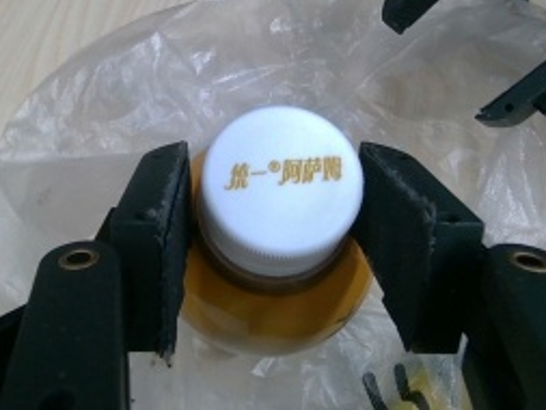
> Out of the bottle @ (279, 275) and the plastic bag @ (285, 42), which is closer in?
bottle
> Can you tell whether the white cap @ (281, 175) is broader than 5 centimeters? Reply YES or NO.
NO
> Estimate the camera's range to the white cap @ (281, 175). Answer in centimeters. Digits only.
8.3
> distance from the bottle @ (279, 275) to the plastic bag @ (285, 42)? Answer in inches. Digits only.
7.7
